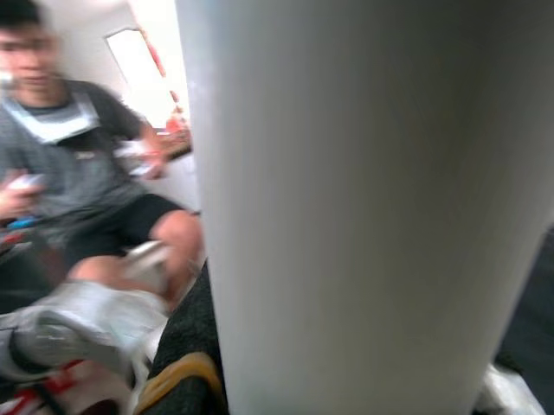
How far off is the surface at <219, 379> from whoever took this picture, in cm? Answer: 6.6 centimetres
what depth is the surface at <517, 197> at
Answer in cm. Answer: 4.7 centimetres
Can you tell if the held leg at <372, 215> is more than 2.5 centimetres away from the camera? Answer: yes
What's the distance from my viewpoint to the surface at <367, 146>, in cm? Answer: 4.5 centimetres
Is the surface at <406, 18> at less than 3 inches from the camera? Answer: yes
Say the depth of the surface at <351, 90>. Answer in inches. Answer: 1.7 inches
